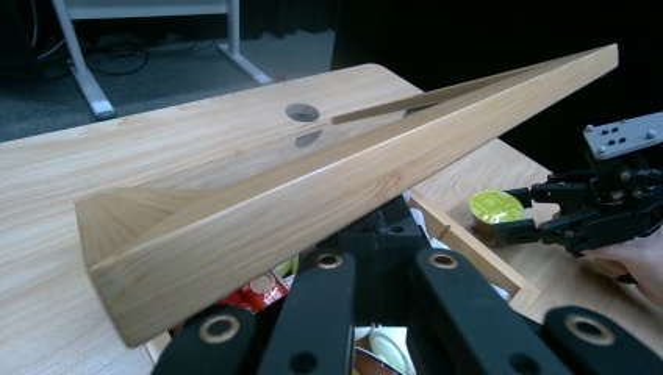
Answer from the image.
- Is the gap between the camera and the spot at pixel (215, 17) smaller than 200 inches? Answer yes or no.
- Yes.
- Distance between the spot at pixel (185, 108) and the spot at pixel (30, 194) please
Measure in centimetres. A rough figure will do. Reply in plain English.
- The actual distance between the spot at pixel (185, 108) and the spot at pixel (30, 194) is close to 20 centimetres.
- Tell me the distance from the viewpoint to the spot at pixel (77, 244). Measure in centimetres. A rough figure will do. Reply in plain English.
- The estimated depth of the spot at pixel (77, 244) from the camera is 28 centimetres.
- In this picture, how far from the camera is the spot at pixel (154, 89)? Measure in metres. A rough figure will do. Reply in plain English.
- The spot at pixel (154, 89) sits 1.67 metres from the camera.
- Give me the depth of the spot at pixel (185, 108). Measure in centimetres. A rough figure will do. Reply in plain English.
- The distance from the camera to the spot at pixel (185, 108) is 45 centimetres.
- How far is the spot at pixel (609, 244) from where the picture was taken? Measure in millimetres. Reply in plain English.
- The z-distance from the camera to the spot at pixel (609, 244) is 292 millimetres.
